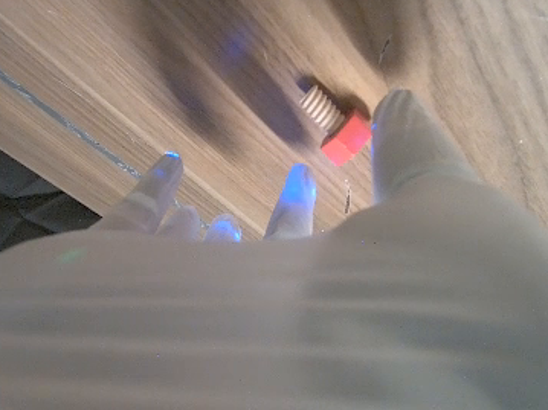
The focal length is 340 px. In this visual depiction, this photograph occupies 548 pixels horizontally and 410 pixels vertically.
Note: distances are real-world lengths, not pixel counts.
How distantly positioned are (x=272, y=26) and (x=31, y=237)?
50.5cm

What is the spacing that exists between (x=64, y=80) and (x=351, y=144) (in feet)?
0.706

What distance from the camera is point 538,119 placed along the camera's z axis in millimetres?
142

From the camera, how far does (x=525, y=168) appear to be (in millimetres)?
162

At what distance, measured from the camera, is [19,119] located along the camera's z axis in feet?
1.100

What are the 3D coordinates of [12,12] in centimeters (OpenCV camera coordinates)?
(-16.4, -11.2, 19.8)

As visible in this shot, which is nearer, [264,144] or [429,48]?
[429,48]

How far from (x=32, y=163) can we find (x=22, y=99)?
0.613 feet

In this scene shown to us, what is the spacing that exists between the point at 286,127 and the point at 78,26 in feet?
0.436

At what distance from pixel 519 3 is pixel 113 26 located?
179mm

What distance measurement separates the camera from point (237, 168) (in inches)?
9.89

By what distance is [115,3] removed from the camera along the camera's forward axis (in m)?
0.165

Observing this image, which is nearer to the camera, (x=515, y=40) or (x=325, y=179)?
(x=515, y=40)

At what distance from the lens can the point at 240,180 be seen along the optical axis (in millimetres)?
265

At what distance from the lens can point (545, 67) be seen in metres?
0.126

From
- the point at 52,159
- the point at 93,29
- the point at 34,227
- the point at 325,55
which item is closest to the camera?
the point at 325,55

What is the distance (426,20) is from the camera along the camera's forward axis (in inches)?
4.94

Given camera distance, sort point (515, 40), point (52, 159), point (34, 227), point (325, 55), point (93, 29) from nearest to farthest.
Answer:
point (515, 40)
point (325, 55)
point (93, 29)
point (52, 159)
point (34, 227)

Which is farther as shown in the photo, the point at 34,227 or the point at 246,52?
the point at 34,227

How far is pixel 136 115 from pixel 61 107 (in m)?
0.089

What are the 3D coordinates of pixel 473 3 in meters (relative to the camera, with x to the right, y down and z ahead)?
(0.063, -0.060, 0.117)

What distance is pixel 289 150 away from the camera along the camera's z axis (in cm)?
21.1

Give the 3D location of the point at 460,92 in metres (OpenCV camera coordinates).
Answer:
(0.073, -0.041, 0.143)
